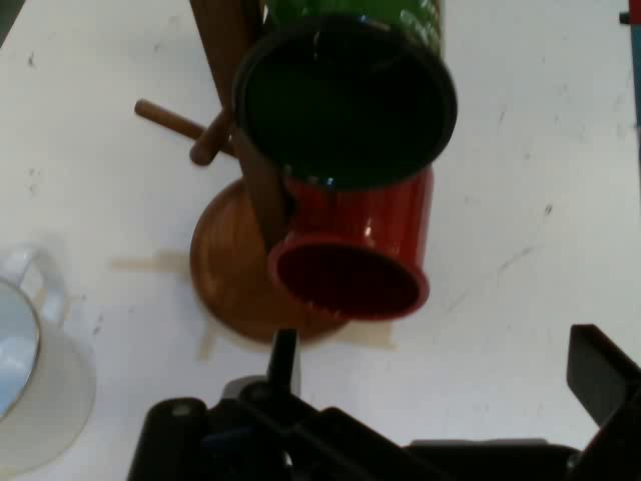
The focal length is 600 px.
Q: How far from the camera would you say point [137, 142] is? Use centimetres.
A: Its depth is about 53.9 centimetres.
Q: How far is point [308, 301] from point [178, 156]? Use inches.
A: It comes to 7.9 inches.
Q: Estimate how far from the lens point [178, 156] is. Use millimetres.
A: Estimated at 529 millimetres.
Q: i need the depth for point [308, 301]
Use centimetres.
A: It's 41.2 centimetres away.
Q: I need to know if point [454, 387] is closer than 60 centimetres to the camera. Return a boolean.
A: True
